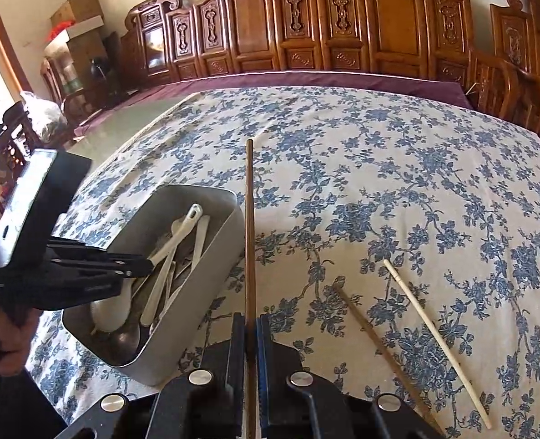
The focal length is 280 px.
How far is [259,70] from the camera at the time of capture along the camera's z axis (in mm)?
1314

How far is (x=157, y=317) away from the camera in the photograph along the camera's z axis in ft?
0.828

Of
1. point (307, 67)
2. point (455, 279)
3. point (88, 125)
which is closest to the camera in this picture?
point (455, 279)

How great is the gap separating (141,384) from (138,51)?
2.034 metres

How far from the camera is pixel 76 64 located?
1368mm

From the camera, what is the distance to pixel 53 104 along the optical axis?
1417 mm

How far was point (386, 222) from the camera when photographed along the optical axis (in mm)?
301

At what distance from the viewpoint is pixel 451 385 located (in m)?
0.164

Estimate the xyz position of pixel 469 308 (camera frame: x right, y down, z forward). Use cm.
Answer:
(19.2, 7.7, 20.7)

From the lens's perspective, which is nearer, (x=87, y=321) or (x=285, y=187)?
(x=87, y=321)

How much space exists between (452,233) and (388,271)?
0.103 m

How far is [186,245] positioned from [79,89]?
1.881 meters

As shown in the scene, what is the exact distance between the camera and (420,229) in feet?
0.938

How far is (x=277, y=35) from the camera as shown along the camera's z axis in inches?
46.15

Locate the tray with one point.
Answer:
[219,238]

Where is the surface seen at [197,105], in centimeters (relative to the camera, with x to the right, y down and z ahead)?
(-19.2, -31.9, 71.2)

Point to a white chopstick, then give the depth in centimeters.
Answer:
(436, 340), 19.5 centimeters

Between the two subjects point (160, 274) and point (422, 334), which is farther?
point (160, 274)

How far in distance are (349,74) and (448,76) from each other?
0.454 m

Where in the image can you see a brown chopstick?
(250,229)
